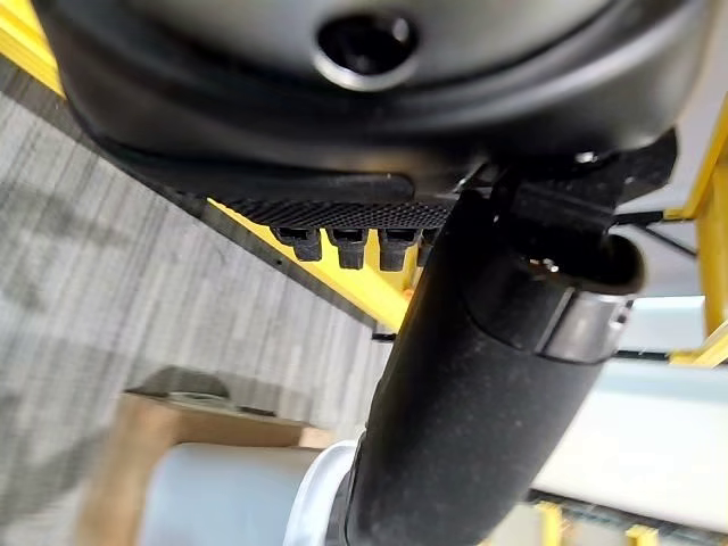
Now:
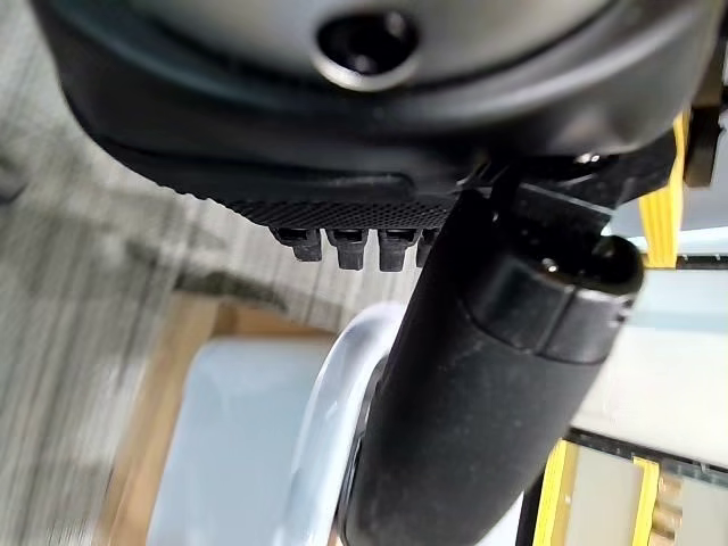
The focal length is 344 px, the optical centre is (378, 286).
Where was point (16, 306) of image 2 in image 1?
out of view
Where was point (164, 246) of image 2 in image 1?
[119, 351]
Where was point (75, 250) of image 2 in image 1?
[36, 364]
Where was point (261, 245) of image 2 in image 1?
[208, 339]
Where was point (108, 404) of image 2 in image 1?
[54, 509]
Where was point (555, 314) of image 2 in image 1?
on the gripper
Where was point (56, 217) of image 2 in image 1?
[22, 335]
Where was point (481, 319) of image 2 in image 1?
on the gripper
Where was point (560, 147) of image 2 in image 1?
on the gripper
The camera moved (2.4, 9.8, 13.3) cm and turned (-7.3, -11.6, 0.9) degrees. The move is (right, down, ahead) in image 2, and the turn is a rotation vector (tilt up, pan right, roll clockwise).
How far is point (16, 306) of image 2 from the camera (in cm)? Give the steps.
In image 1: out of view, so can't triangulate
Depth by eye ≈ 42.2 cm
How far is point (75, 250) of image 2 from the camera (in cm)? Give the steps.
In image 1: (36, 364)
Lens distortion: small
With the camera's turn undone = (36, 364) rotated by (7.3, 11.6, -0.9) degrees = (158, 315)
Shift in x = 158 - 75 = 83 px
Pixels from centre = 158 - 378 = -220 px
Depth = (focal length × move right - pixels from centre × move ahead) / shift = (344 × 2.4 - (-220) × 13.3) / 83 = (825.6 - (-2926)) / 83 = 3751.6 / 83 = 45.2 cm
